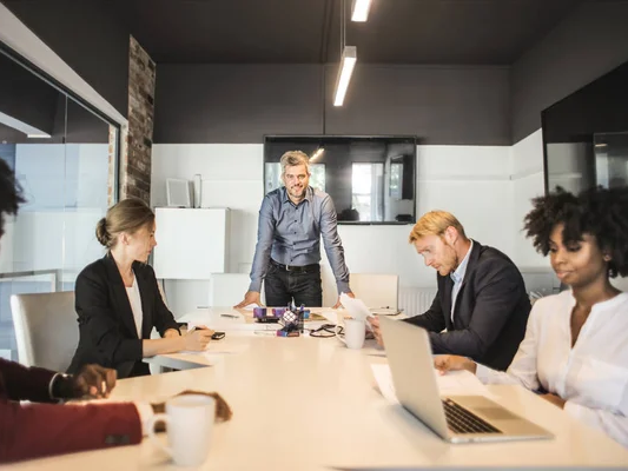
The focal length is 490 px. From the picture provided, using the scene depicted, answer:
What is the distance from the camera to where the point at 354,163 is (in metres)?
4.73

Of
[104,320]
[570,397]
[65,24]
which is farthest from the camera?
[65,24]

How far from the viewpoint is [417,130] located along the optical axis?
481 cm

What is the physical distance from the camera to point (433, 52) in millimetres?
4543

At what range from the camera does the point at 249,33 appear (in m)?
4.14

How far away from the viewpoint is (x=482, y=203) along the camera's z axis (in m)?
4.83

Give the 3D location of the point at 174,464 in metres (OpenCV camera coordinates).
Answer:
(-0.24, 0.39, 0.82)

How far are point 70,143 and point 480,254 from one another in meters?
2.77

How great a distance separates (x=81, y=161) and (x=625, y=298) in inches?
134

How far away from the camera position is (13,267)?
105 inches

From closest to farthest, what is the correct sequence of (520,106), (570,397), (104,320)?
(570,397) < (104,320) < (520,106)

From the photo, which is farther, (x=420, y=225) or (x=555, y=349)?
(x=420, y=225)

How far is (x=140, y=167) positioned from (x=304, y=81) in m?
1.77

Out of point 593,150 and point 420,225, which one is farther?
point 593,150

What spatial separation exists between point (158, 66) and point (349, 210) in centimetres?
235

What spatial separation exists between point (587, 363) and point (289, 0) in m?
3.21

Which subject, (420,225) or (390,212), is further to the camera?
(390,212)

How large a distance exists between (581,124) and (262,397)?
3.00 m

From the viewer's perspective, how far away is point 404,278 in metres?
4.80

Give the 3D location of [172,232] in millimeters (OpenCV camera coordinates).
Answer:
(-1263, -26, 4339)

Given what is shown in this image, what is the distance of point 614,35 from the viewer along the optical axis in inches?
124

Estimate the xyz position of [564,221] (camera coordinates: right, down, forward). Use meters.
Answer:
(0.72, -0.04, 1.43)

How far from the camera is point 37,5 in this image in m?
2.57
